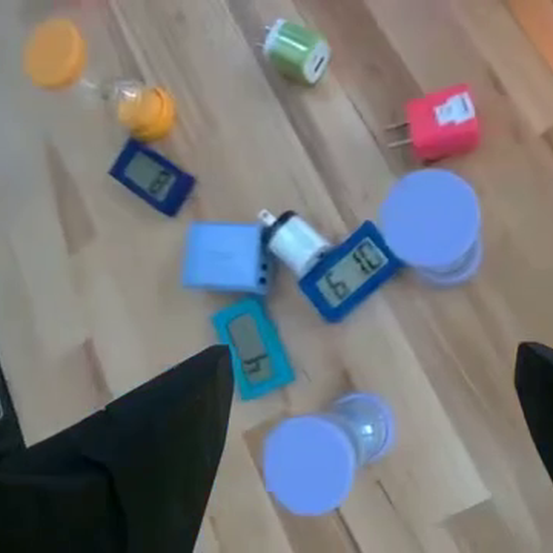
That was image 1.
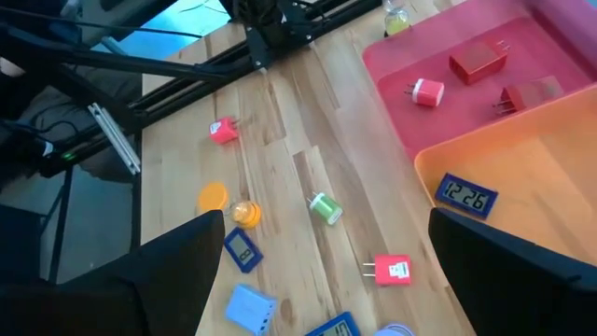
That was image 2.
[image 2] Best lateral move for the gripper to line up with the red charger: right.
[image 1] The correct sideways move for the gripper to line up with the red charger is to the right.
